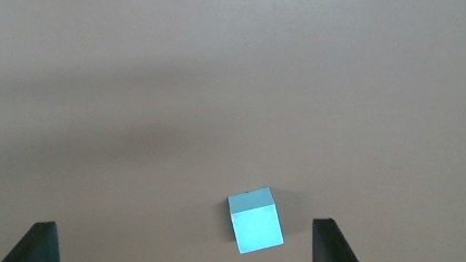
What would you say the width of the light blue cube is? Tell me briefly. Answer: About 2.5 inches, judging by the image.
